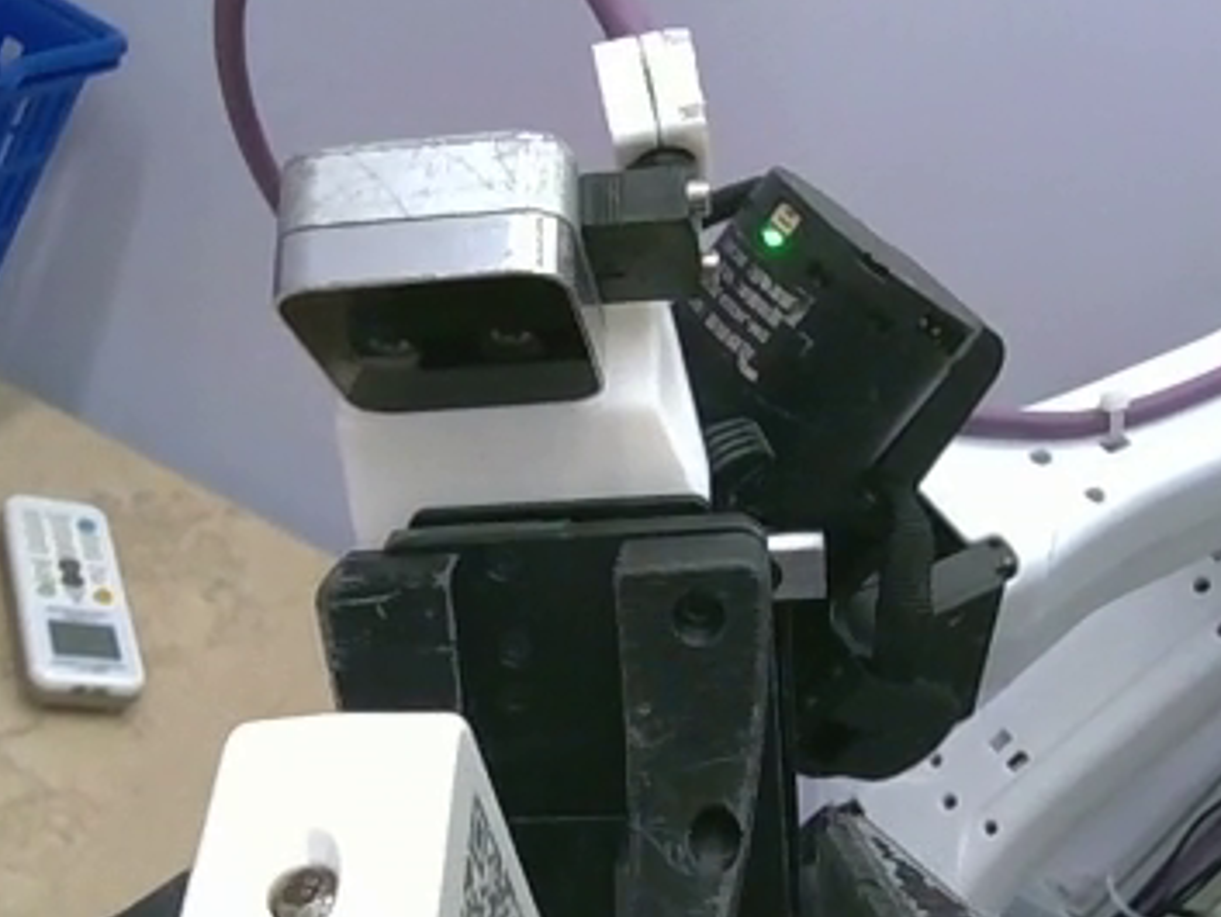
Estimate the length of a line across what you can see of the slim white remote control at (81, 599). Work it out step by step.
Physical span ≈ 5.2 cm
Edge pixels: (14, 610), (127, 592)
Apparent span = √((127 − 14)² + (610 − 592)²) = 114 px
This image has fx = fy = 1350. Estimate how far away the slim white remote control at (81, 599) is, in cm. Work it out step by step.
Depth = focal length × physical span ÷ apparent span = 1350 × 5.2 ÷ 114 = 61.6 cm
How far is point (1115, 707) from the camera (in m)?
0.491
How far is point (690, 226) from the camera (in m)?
0.192
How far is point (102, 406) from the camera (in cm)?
81.4
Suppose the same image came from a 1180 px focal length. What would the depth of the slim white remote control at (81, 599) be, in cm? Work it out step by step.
Depth = focal length × physical span ÷ apparent span = 1180 × 5.2 ÷ 114 = 53.8 cm
